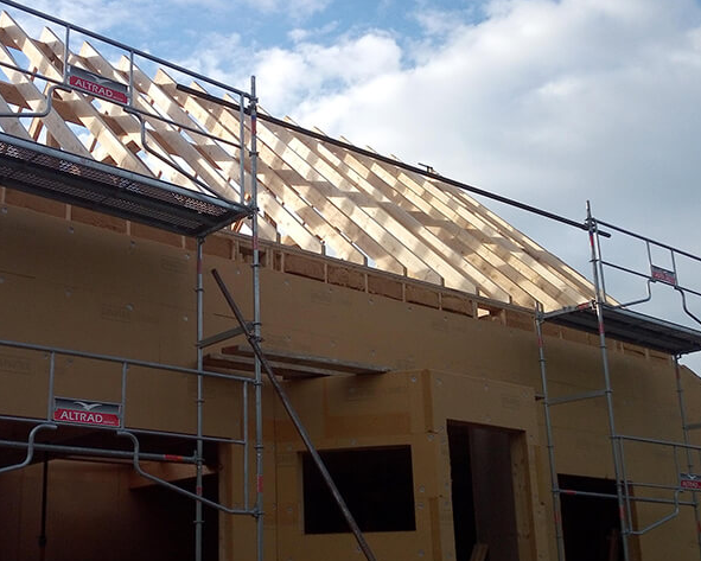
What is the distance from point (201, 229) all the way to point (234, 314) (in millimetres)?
800

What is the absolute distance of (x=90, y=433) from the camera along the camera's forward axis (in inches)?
367

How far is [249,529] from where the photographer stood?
8.14m

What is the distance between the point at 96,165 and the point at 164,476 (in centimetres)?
690

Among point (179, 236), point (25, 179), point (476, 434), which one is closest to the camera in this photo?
point (25, 179)

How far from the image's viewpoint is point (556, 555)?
10.0 meters

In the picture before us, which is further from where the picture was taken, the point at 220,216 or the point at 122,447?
the point at 122,447

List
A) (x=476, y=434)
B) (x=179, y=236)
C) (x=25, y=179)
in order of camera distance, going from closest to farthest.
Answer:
(x=25, y=179) < (x=179, y=236) < (x=476, y=434)

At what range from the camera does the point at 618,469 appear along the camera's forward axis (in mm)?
10528

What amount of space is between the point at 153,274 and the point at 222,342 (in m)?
0.87

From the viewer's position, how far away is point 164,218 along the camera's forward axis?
7.89m

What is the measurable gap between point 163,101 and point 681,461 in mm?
8114

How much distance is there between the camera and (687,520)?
12.2 m

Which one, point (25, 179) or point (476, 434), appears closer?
point (25, 179)

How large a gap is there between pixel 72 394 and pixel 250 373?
187 centimetres

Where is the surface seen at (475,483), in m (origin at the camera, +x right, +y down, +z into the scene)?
(1.30, 2.13, 10.12)

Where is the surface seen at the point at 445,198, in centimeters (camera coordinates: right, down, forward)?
(133, -115, 1381)

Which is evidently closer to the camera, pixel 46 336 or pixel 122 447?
pixel 46 336

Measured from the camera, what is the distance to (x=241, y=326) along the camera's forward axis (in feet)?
25.1

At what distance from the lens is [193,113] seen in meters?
12.8

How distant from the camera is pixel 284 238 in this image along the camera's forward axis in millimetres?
10765

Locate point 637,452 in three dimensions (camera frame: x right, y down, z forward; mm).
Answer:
(3508, 2121, 12087)

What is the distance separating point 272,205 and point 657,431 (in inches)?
229
